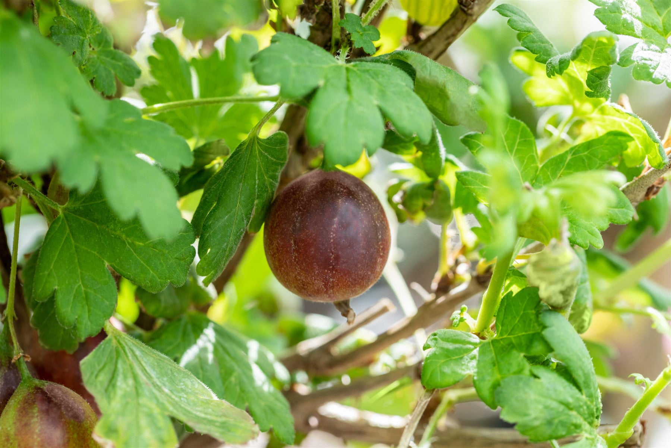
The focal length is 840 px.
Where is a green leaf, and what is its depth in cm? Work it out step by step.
Position in the image: (343, 97)
Edge pixels: (254, 56), (429, 139)
Size in pixels = √((429 - 254)² + (139 - 56)²) = 194 px
Physical size ≈ 2.8 cm
Distance = focal length · physical size / size in pixels = 840 · 2.8 / 194 = 12.1 cm
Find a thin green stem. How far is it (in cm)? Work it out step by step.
Position in the image: (203, 103)
Edge pixels: (141, 109), (278, 96)
Size in pixels = √((278 - 141)² + (109 - 96)²) = 138 px
Physical size ≈ 2.4 cm
Distance = focal length · physical size / size in pixels = 840 · 2.4 / 138 = 14.6 cm
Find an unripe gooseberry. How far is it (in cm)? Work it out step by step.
Position in the image: (327, 237)
Edge pixels: (320, 170), (339, 308)
Size in pixels = √((339 - 320)² + (308 - 170)²) = 139 px
Physical size ≈ 2.4 cm
Distance = focal length · physical size / size in pixels = 840 · 2.4 / 139 = 14.5 cm
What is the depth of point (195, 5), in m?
0.12
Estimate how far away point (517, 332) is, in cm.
12.7
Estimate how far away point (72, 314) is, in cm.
13.2
